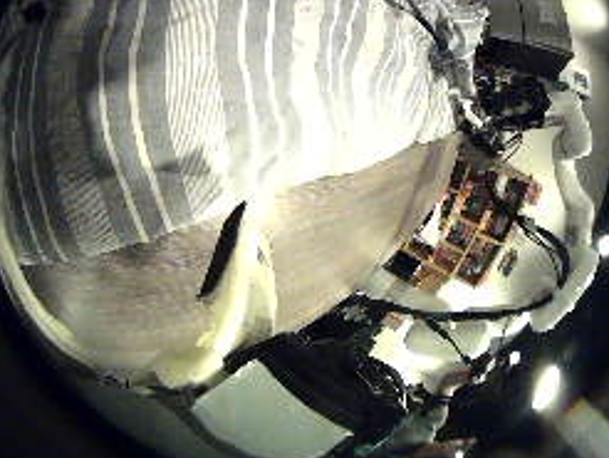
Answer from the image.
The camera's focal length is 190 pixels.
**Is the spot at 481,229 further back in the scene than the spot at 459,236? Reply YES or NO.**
NO.

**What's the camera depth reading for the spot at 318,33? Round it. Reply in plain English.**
The z-distance from the camera to the spot at 318,33 is 0.06 meters.

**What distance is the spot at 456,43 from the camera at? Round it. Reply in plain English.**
The estimated depth of the spot at 456,43 from the camera is 0.09 meters.

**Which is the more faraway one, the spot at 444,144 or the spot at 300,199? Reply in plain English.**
Between the spot at 444,144 and the spot at 300,199, the more distant from the lens is the spot at 444,144.

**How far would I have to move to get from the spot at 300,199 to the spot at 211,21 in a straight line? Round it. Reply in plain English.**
The 3D distance between the spot at 300,199 and the spot at 211,21 comes to 0.13 meters.

